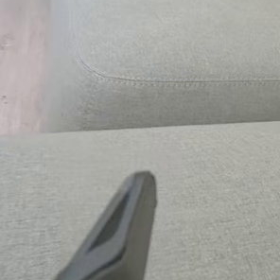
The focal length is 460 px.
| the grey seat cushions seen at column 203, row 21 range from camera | 25.5 in |
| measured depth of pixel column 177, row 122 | 22.1 in |
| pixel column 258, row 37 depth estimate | 24.8 in |
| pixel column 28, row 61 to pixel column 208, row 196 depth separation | 43.2 in |
